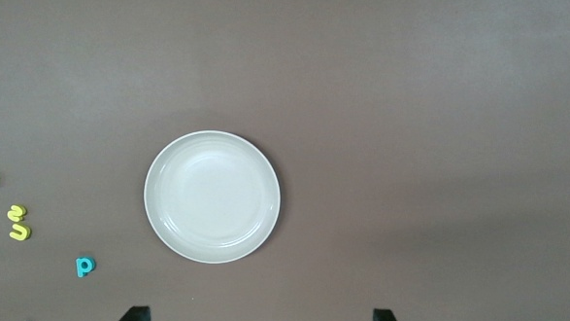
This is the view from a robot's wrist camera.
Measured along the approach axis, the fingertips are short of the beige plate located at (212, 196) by 406 mm.
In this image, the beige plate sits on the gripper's left.
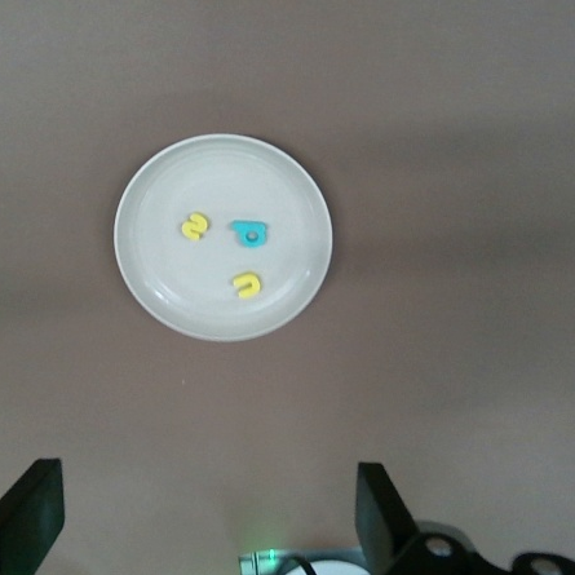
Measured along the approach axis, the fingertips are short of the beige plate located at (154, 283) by 330 mm.
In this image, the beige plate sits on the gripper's left.
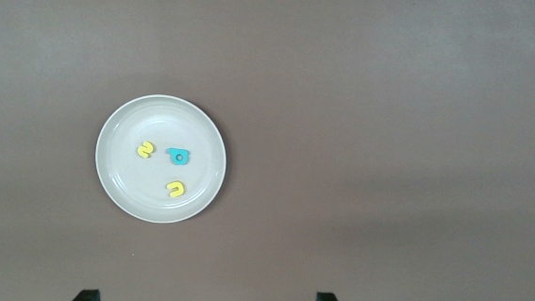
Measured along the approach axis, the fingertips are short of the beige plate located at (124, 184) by 417 mm.
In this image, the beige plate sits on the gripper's left.
